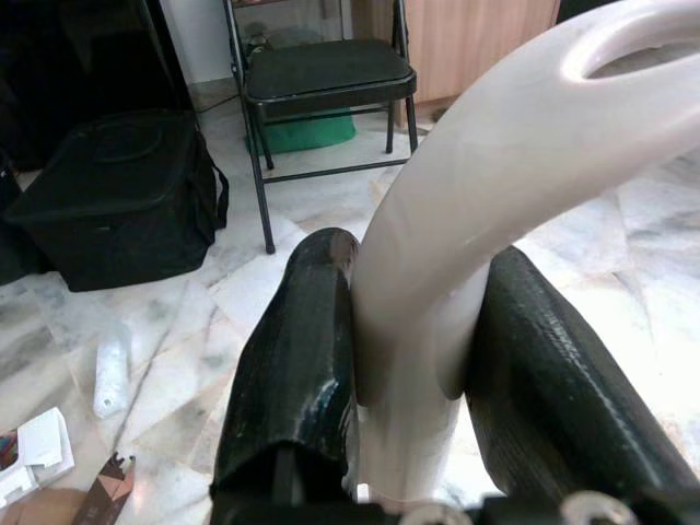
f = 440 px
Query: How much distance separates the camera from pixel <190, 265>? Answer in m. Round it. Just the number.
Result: 1.05
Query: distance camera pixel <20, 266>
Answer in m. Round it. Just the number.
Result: 1.05
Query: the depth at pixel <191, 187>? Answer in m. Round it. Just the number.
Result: 1.01
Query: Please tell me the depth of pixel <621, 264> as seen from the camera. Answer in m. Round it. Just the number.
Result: 1.01
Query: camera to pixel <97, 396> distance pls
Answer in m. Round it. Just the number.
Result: 0.80
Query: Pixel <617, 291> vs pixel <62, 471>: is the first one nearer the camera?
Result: No.
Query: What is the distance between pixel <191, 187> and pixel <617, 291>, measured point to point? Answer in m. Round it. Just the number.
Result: 0.98
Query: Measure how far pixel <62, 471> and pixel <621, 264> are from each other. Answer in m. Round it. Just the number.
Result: 1.19
